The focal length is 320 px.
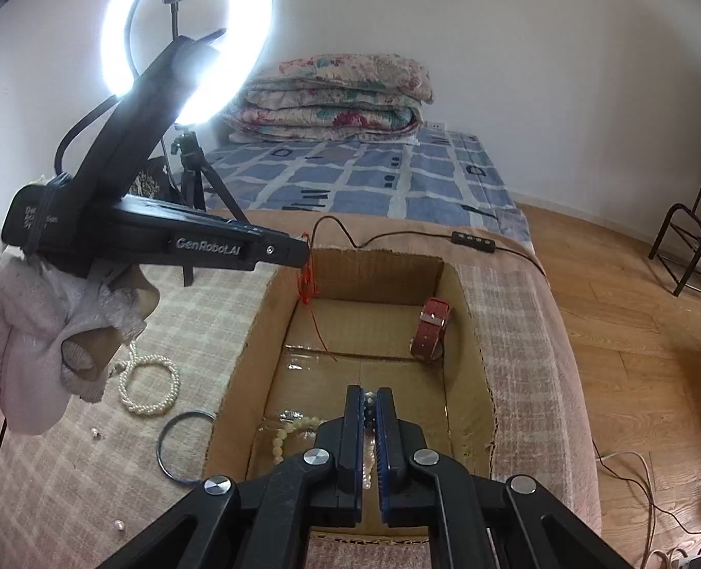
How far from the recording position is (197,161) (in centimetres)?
36.2

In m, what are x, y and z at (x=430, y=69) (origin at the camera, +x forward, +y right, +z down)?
(1.179, 0.351, -0.997)

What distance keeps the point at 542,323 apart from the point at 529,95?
54.11 inches

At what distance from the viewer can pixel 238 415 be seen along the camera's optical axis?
20.1cm

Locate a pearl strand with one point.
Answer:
[288, 435]

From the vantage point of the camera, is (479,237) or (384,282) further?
(479,237)

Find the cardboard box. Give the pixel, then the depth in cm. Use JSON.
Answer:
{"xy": [463, 316], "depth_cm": 25.9}

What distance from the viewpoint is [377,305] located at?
347mm

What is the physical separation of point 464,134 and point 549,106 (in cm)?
48.1

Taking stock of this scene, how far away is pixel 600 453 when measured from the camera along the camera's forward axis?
0.459 m

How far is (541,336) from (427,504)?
307 millimetres

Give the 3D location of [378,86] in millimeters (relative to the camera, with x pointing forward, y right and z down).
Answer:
(846, 78, -621)

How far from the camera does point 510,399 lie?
24.6 cm

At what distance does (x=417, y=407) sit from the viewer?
248 mm

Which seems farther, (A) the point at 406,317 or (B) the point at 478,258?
(B) the point at 478,258

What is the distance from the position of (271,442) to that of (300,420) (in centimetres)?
3.0

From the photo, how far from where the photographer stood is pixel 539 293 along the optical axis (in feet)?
1.199

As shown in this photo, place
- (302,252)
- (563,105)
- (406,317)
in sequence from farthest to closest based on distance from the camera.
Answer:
(563,105)
(406,317)
(302,252)

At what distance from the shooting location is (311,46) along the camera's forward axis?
1.204 meters
